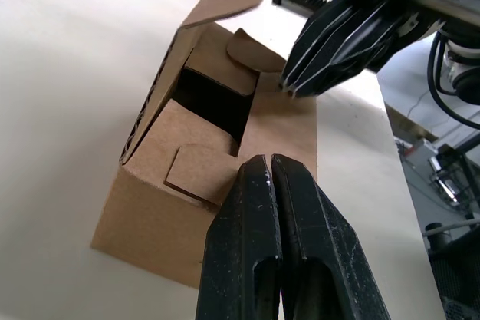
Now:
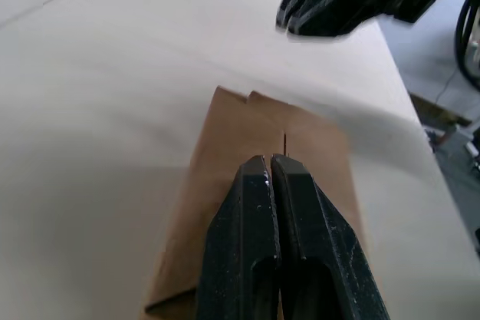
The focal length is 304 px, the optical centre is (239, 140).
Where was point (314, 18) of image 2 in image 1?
on the gripper
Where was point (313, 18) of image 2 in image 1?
on the gripper
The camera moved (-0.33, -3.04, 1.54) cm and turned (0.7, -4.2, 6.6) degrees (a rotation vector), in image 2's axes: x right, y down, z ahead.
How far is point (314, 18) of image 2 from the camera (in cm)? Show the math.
Match in image 1: it moves with the camera, so can't triangulate
Depth ≈ 9.5 cm
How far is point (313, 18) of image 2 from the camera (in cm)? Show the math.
Match in image 1: it moves with the camera, so can't triangulate
Depth ≈ 9.5 cm
